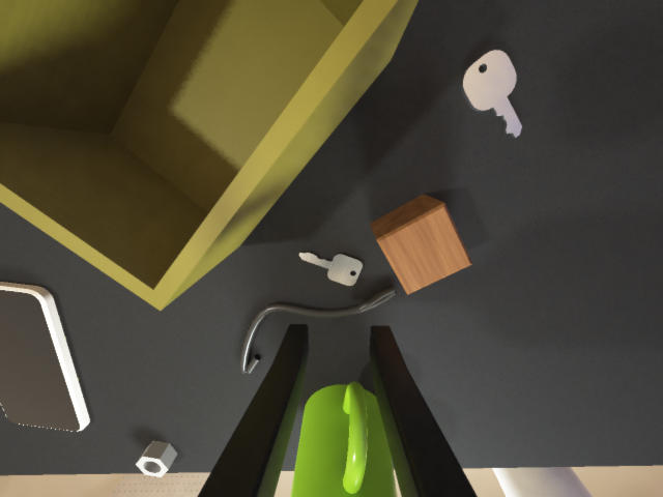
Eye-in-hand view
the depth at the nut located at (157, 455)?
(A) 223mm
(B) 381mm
(A)
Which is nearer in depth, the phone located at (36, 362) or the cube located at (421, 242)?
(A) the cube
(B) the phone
(A)
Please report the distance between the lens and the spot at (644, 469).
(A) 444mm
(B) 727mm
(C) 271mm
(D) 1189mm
(D)
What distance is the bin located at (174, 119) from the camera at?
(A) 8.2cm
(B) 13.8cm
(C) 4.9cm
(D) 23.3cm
(B)
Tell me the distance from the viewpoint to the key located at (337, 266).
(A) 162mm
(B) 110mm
(A)
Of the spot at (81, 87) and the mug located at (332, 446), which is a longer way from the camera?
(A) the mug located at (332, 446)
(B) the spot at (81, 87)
(A)
